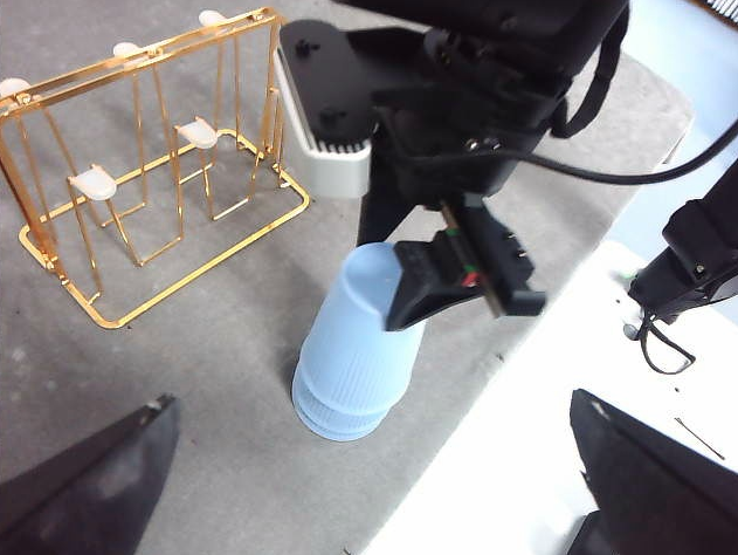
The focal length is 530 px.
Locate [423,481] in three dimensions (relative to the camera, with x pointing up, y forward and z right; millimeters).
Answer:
(-165, 428, 44)

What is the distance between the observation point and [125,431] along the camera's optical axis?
103 mm

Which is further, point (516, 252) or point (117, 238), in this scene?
point (117, 238)

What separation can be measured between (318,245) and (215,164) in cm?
14.2

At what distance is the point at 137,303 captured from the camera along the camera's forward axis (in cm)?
45.6

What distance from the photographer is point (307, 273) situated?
0.511 m

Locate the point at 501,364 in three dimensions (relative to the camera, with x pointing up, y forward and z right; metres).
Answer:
(-0.083, 0.503, 0.126)

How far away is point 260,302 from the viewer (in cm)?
48.2

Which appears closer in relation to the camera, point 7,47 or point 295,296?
point 295,296

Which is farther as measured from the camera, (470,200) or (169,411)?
(470,200)

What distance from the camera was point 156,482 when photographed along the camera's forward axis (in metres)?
0.112

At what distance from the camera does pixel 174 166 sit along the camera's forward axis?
0.528m

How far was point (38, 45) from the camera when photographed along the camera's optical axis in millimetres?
595

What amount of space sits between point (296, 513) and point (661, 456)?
0.354 meters

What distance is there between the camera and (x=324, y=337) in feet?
1.113

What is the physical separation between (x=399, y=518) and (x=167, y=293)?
10.59 inches

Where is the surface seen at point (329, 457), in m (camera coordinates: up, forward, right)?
(-0.143, 0.422, -0.031)

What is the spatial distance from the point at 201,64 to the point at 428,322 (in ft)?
1.351

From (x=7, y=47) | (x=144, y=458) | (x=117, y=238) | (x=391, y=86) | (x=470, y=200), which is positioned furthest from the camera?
(x=7, y=47)

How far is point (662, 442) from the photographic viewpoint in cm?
9.4

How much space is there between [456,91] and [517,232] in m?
0.398

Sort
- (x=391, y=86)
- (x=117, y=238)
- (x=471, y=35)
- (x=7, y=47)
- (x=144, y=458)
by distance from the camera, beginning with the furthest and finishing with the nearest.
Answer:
(x=7, y=47) → (x=117, y=238) → (x=391, y=86) → (x=471, y=35) → (x=144, y=458)

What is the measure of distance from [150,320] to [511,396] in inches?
12.82
